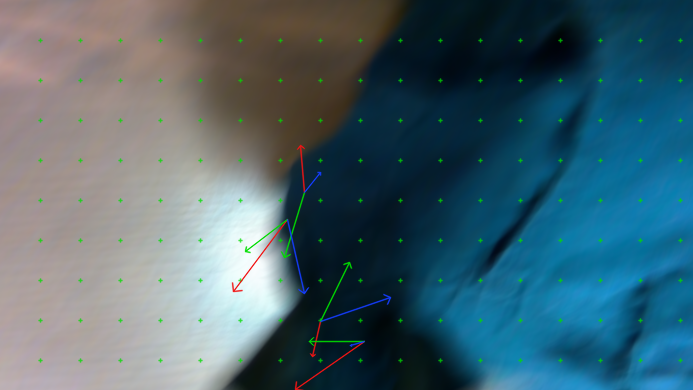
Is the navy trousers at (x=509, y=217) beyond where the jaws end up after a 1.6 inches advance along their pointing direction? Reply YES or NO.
YES
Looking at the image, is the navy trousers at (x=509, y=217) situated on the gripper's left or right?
Right
